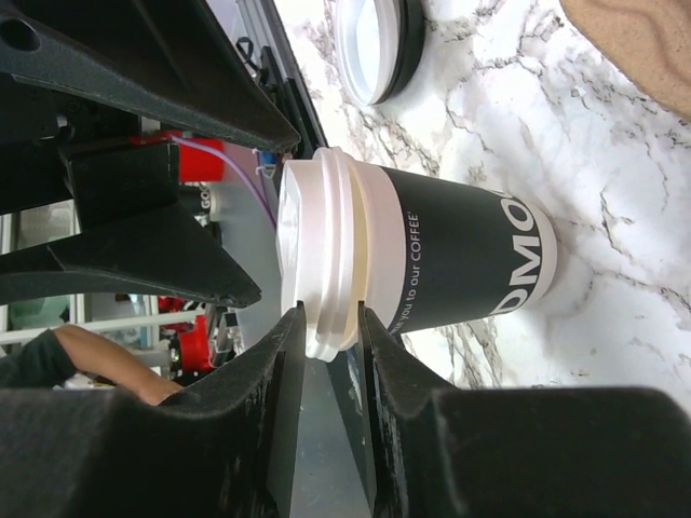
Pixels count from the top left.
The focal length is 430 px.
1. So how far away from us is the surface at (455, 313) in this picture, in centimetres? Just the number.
18.6
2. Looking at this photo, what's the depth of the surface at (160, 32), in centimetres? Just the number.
14.0
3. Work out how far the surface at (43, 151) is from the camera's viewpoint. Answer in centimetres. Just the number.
18.0
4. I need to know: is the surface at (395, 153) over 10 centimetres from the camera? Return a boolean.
True
